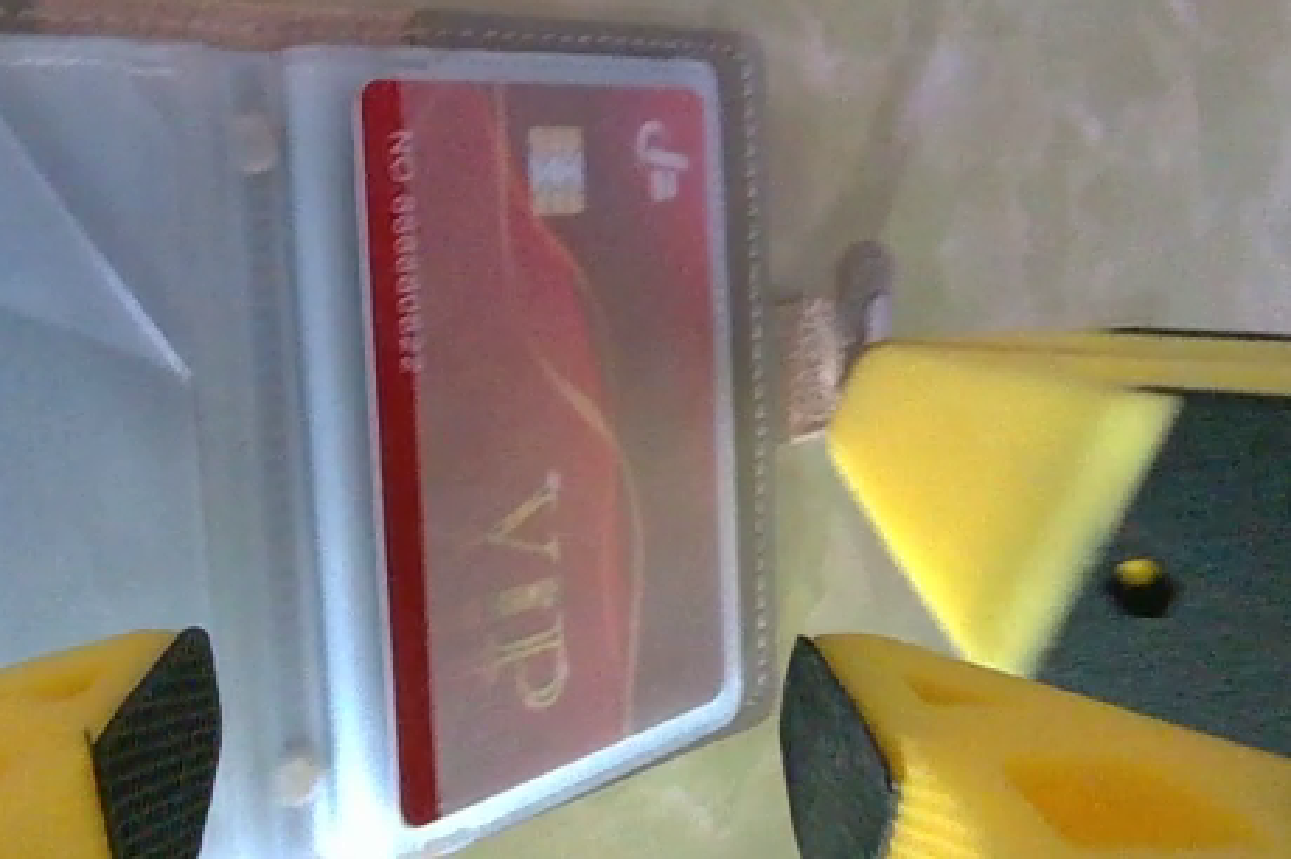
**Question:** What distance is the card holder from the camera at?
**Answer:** about 105 millimeters

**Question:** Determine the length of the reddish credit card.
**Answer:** about 85 millimeters

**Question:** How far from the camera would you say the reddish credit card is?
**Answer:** about 135 millimeters

